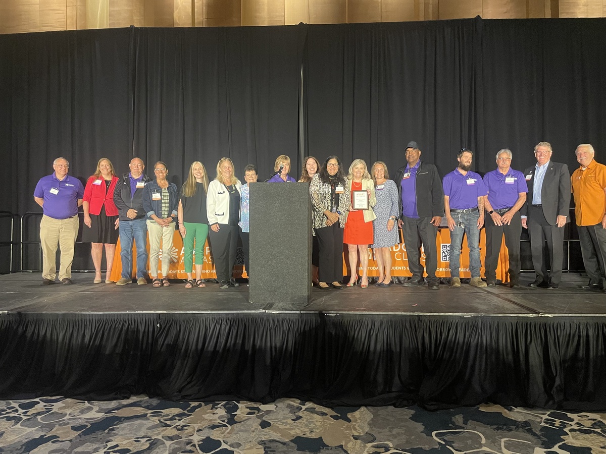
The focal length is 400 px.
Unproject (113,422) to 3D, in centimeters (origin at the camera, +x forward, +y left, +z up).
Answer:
(226, 107, -110)

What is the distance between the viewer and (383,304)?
2.97 meters

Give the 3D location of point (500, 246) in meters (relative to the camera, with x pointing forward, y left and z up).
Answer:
(4.21, -2.08, -0.21)

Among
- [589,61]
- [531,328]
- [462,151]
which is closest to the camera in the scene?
[531,328]

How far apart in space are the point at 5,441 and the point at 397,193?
11.9 ft

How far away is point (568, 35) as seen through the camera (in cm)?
522

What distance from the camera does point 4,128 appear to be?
5.80 meters

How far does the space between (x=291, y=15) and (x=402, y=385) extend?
5.20m

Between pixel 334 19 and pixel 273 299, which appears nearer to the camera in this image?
pixel 273 299

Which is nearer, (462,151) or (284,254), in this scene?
(284,254)

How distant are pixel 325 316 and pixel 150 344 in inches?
47.7

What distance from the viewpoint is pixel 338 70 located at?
5457 mm

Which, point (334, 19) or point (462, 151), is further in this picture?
point (334, 19)

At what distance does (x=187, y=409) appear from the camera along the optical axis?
2.44 meters

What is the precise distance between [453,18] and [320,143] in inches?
102

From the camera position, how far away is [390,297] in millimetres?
3322

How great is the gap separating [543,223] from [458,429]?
8.79 ft

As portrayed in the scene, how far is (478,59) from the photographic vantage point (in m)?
5.29

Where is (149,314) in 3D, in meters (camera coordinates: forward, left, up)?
(2.75, 1.06, -0.60)

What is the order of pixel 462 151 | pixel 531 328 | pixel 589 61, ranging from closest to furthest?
pixel 531 328
pixel 462 151
pixel 589 61

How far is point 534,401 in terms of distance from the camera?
248cm

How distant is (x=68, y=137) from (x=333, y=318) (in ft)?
16.7

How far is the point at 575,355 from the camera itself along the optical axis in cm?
257
